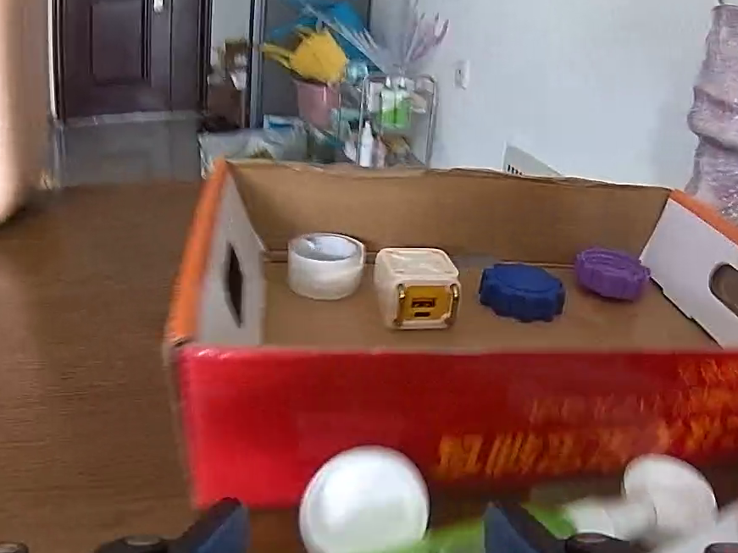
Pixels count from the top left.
### After a left-right flip of the image, is the purple cap at x=612, y=274 to the right or left of the tape roll at x=326, y=265?
Left

### A gripper sweeps horizontally across the image from the right edge to the left edge. Which does it pass first, the tape roll at x=326, y=265 or the purple cap at x=612, y=274?
The purple cap

### Would the left arm have the shorter reach to the blue cap at x=520, y=290, if arms stood at the photo's left and right edges?
No

